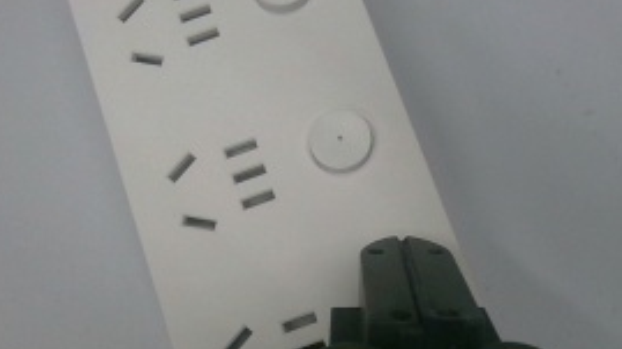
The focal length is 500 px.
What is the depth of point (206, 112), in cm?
11.5
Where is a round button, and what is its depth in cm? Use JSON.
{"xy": [341, 137], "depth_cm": 11.2}
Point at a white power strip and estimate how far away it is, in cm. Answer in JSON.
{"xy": [274, 167], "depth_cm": 11.3}
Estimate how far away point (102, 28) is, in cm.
11.9
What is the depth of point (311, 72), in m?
0.115
